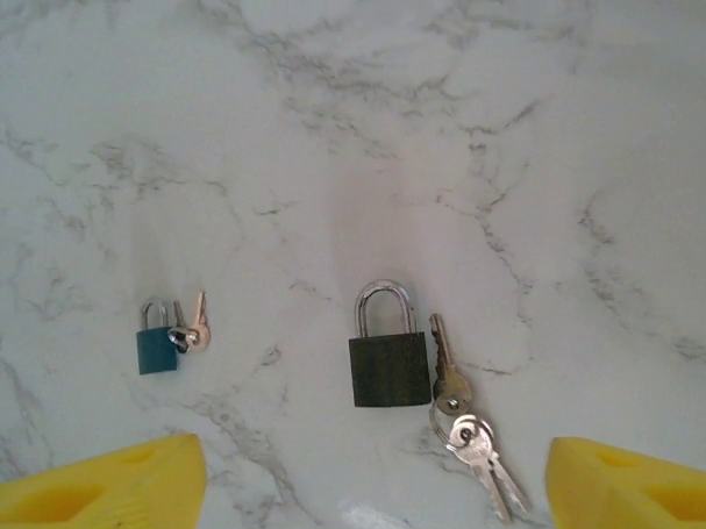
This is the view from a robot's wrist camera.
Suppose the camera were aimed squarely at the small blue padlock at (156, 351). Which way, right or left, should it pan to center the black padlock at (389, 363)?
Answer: Right
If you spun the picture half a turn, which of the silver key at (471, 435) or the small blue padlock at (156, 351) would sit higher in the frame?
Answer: The silver key
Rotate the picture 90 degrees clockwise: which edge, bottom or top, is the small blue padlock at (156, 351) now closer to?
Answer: Top
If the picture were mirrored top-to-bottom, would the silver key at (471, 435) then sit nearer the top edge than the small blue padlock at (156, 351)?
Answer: Yes
